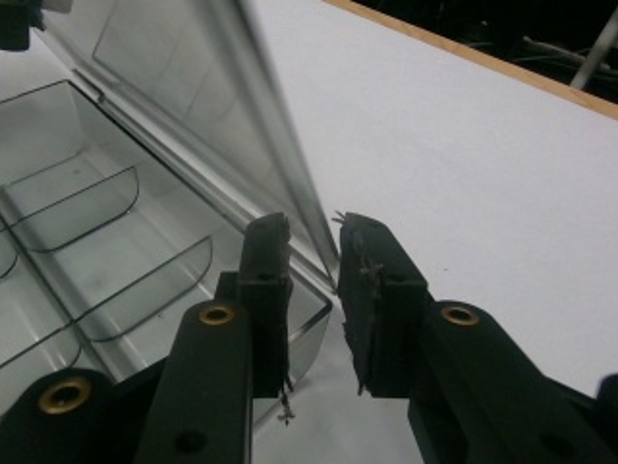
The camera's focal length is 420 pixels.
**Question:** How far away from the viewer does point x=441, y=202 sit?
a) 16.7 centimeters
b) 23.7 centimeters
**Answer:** b) 23.7 centimeters

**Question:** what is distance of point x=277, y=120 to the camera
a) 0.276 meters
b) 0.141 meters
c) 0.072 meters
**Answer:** a) 0.276 meters

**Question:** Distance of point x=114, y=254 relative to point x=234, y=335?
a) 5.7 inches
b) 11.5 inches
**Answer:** a) 5.7 inches

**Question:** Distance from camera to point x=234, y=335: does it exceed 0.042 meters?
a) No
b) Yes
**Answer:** b) Yes

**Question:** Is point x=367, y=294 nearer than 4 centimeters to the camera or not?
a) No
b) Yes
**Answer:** a) No

